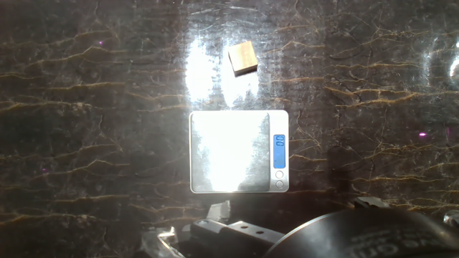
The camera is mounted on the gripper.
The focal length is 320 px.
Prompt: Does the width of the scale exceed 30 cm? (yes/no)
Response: no

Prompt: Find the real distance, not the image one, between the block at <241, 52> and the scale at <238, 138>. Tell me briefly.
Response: Close to 10.8 cm.

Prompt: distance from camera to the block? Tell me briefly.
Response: Around 39.4 cm.

